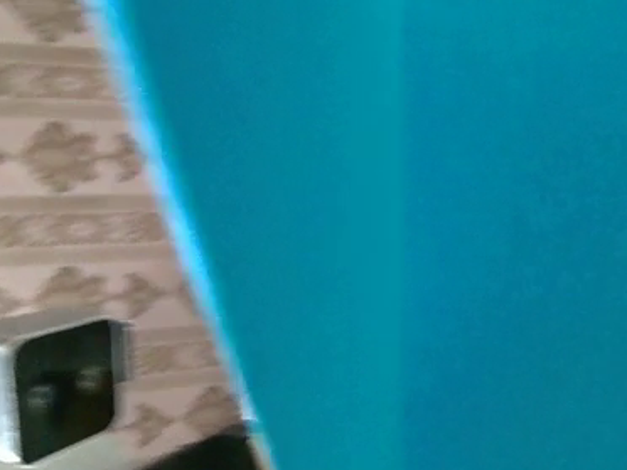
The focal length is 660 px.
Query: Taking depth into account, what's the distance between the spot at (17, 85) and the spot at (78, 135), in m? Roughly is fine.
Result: 0.07 m
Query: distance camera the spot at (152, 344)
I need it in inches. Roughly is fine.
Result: 28 in
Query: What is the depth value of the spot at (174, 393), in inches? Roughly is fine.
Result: 28 in
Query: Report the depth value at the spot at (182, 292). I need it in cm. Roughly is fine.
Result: 71 cm
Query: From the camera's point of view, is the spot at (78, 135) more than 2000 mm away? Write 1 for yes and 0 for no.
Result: 0
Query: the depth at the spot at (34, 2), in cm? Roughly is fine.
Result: 65 cm
